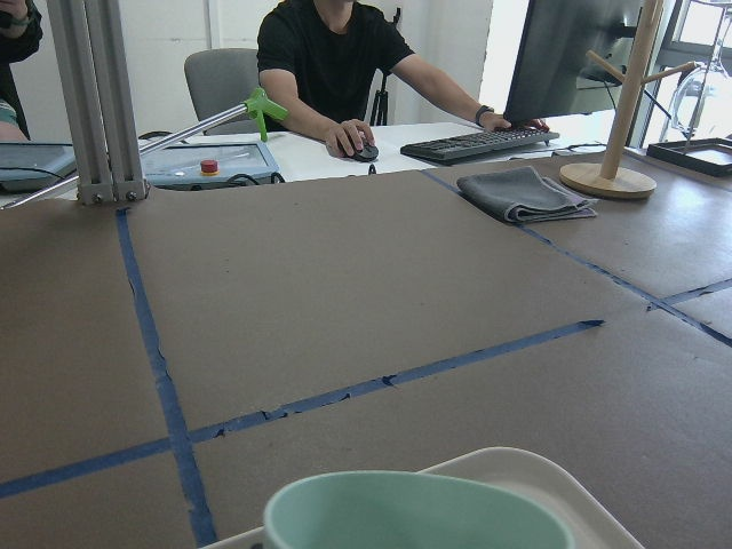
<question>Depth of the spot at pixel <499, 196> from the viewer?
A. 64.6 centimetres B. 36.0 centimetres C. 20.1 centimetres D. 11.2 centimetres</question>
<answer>A</answer>
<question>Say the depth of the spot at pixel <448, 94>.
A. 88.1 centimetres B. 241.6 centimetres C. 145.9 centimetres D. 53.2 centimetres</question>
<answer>C</answer>
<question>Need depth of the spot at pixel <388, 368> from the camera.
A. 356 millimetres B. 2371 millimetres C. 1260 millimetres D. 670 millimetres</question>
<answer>A</answer>
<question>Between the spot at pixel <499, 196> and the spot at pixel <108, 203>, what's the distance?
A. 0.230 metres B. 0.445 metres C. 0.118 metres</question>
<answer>B</answer>
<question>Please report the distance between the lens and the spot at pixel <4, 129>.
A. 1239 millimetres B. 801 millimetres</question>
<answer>A</answer>
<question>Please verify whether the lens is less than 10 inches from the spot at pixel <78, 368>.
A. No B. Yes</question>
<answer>A</answer>
